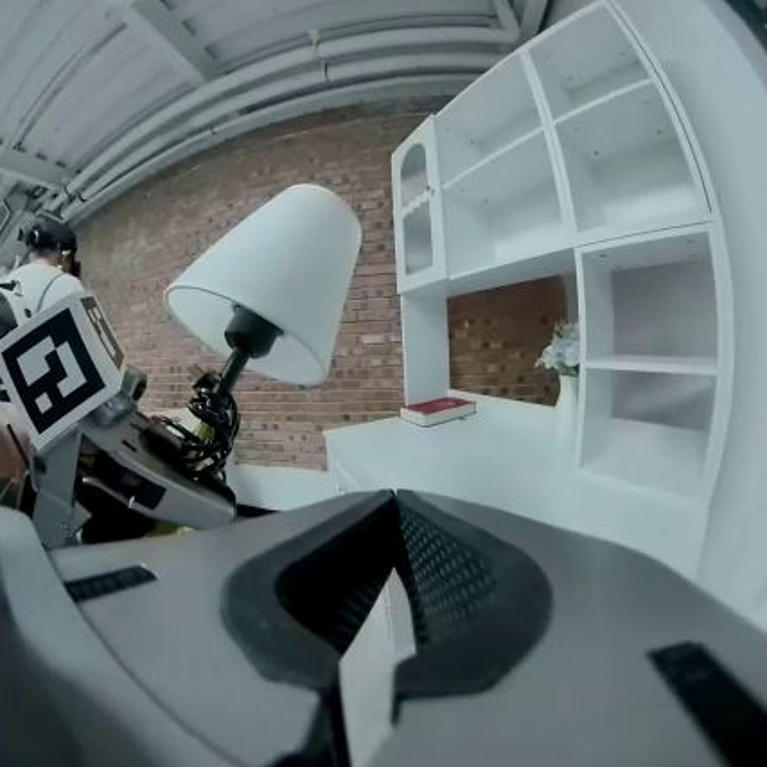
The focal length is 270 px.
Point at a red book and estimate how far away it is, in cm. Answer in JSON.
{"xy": [431, 412], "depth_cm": 96.9}
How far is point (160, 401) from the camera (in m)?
1.536
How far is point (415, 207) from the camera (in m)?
0.919
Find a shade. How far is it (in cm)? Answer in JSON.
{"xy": [257, 266], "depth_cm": 16.9}
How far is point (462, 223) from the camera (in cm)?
85.6
